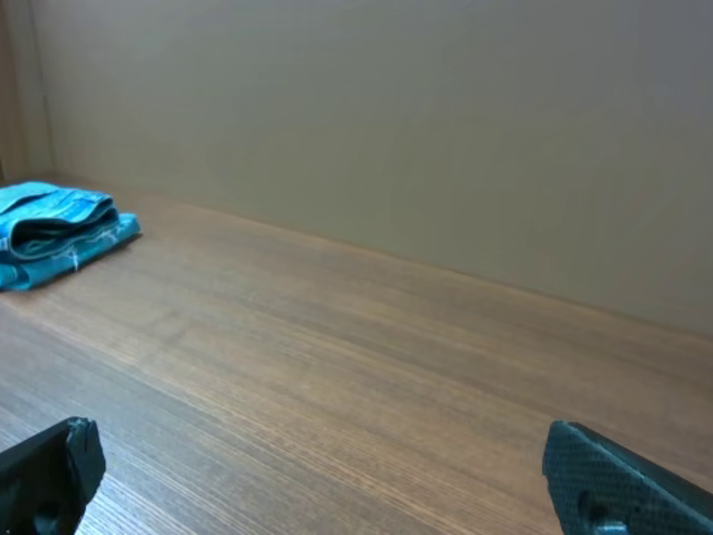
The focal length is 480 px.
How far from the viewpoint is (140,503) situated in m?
0.289

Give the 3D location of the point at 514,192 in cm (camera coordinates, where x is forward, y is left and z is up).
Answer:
(57.2, -18.3, 8.7)

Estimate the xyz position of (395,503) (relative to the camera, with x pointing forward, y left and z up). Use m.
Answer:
(0.311, -0.025, -0.151)

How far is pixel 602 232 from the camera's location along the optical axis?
0.547 m

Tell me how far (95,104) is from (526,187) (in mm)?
748

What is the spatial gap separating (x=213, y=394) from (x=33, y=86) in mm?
835

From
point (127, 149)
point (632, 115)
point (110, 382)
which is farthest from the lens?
point (127, 149)

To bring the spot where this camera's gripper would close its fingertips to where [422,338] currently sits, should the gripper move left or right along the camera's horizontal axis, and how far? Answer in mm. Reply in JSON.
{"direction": "right", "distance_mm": 73}

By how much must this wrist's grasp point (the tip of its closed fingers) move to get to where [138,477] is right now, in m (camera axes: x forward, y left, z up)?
(0.211, 0.136, -0.103)

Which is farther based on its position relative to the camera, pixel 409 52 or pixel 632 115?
pixel 409 52

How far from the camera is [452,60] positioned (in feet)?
1.800

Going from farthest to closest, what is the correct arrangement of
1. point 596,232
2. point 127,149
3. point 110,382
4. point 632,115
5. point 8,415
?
1. point 127,149
2. point 596,232
3. point 632,115
4. point 110,382
5. point 8,415

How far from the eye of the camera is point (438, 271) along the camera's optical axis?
64.7 cm

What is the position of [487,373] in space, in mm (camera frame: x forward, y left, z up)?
(448, -119, -97)

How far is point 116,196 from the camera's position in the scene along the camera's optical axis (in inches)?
32.57

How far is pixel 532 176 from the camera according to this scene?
1.827 feet

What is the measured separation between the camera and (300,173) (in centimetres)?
69.6

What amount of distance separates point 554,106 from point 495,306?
226 mm

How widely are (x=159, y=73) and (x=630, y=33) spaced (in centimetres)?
64.1

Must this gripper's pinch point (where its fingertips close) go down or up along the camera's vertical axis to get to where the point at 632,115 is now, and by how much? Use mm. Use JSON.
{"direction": "up", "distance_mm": 186}

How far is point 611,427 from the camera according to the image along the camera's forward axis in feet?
1.299

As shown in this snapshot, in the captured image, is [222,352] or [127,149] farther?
[127,149]

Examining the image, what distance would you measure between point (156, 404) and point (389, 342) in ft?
0.729

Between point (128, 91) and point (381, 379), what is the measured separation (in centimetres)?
67.7

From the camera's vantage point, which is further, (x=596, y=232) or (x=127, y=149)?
(x=127, y=149)

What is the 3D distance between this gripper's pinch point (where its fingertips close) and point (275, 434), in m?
0.280

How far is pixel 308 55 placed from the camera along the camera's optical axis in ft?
2.039
